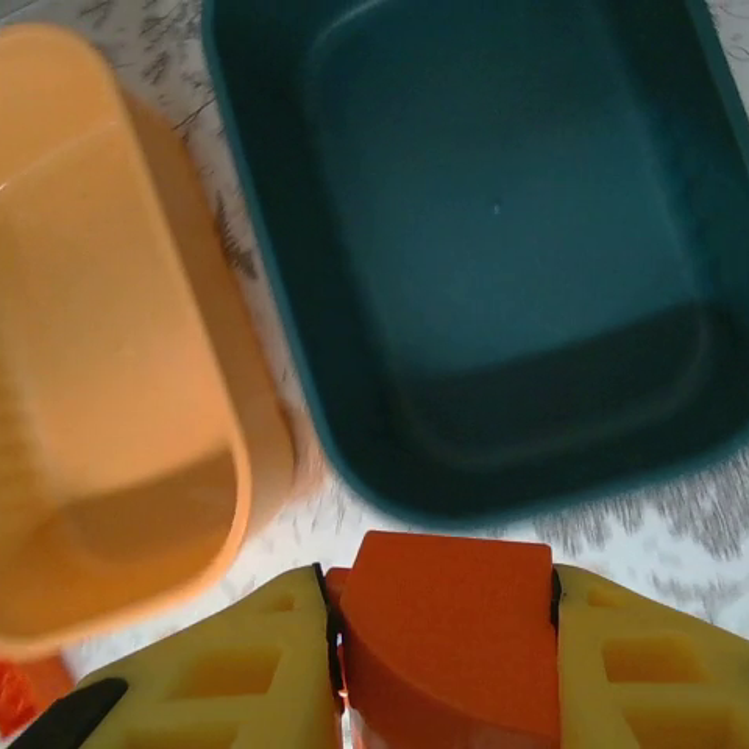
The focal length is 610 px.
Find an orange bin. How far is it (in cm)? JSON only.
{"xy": [67, 312], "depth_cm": 31.1}
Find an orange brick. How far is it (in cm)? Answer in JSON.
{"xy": [450, 656], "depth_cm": 6.7}
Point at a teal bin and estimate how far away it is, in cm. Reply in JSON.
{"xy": [520, 266], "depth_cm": 26.0}
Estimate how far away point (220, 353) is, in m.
0.233
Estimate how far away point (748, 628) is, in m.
0.243
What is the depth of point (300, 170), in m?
0.256
